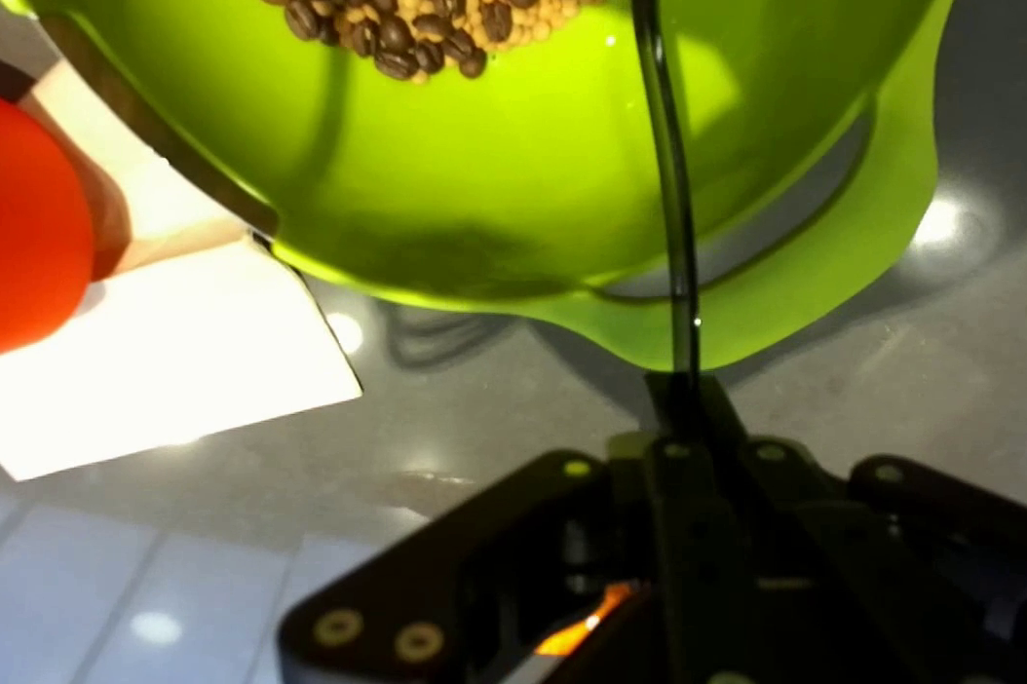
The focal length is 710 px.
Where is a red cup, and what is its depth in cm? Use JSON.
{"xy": [20, 224], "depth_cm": 20.1}
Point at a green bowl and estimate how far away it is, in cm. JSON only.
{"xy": [488, 186], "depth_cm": 20.9}
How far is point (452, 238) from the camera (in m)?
0.198
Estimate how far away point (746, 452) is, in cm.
12.9
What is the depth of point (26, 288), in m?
0.205
